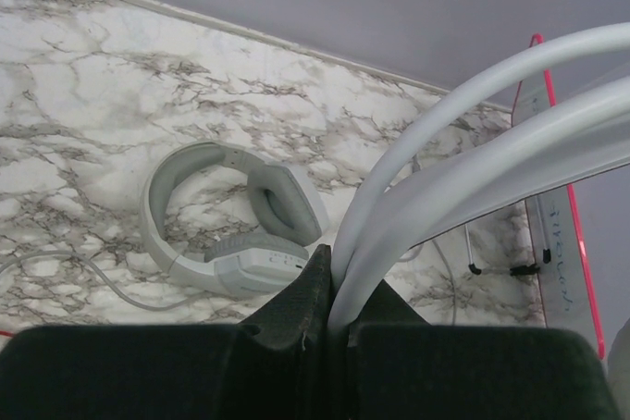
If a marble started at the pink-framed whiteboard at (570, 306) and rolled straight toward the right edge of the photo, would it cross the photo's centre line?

no

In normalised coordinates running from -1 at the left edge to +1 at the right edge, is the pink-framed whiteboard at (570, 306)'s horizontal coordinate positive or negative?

positive

